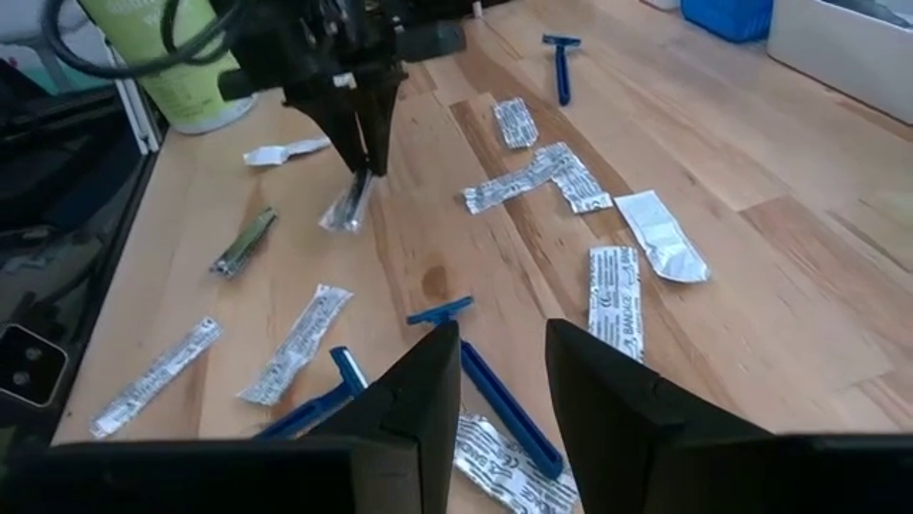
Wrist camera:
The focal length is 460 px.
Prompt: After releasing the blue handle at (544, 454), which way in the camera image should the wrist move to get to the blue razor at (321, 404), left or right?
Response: left

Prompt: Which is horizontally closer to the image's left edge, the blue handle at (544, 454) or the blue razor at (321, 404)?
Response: the blue razor

